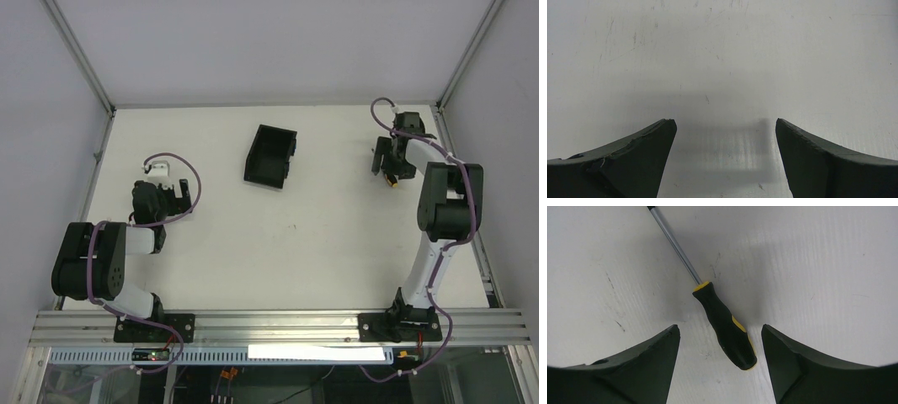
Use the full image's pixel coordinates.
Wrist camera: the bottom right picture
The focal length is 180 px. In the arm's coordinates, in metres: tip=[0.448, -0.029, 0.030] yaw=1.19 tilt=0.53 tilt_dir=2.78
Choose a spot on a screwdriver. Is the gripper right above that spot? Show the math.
Screwdriver: pixel (725, 323)
Where the gripper would land: (721, 328)
Error right in the image ≈ 0.005 m
Error up in the image ≈ 0.007 m
Image right, in the arm's axes = (cos(yaw), sin(yaw)) = (cos(1.19), sin(1.19)) = (0.372, 0.928)
Image up, in the arm's axes = (-sin(yaw), cos(yaw)) = (-0.928, 0.372)
Move = error right × image right + error up × image up = 0.005 × (0.372, 0.928) + 0.007 × (-0.928, 0.372) = (-0.005, 0.007) m
Target = tip + move = (0.448, -0.029) + (-0.005, 0.007) = (0.443, -0.022) m
Length of the move = √((-0.005)² + 0.007²) = 0.009 m
Lined up (within 0.02 m)? 0.009 < 0.02, so yes
